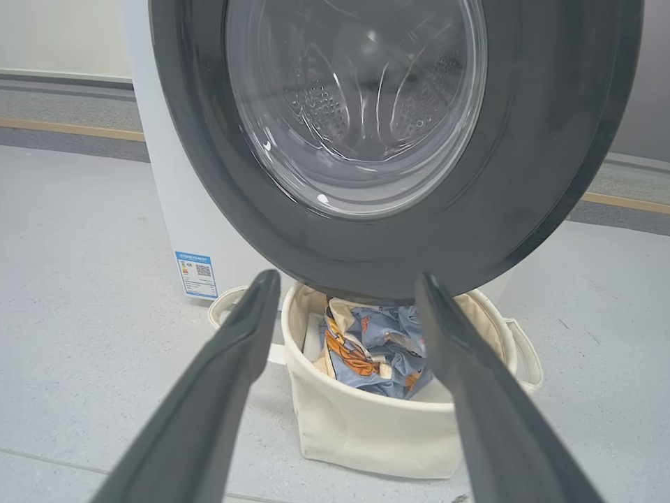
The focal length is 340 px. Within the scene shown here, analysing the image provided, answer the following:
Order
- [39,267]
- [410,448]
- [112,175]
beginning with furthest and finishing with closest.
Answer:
1. [112,175]
2. [39,267]
3. [410,448]

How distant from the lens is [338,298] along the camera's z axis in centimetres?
47.3

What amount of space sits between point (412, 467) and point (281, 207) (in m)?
0.39

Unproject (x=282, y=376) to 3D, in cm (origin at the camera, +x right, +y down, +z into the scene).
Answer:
(-9.1, 22.2, 61.7)

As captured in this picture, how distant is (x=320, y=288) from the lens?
470 millimetres

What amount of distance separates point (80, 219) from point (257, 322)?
45.44 inches

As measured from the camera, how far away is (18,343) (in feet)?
2.15

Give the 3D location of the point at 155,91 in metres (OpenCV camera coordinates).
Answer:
(-0.246, -0.219, 0.477)

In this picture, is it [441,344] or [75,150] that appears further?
[75,150]

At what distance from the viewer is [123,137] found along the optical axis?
1.28 meters

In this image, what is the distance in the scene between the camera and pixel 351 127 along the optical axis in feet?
1.61

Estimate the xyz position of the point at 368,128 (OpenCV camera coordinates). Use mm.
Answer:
(50, -176, 487)

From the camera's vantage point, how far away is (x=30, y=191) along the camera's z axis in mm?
1107

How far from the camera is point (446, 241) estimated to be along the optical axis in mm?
339

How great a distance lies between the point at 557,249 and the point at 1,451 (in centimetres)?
132.0

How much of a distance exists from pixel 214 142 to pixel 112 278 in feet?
1.72

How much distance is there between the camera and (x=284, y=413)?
22.29 inches

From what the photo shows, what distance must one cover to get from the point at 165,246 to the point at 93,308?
0.23 meters

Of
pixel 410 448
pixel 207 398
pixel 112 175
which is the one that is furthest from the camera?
pixel 112 175

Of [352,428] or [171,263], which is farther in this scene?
[171,263]

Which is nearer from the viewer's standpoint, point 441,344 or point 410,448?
point 441,344

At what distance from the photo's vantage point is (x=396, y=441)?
42.8cm

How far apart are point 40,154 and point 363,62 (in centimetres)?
144.4
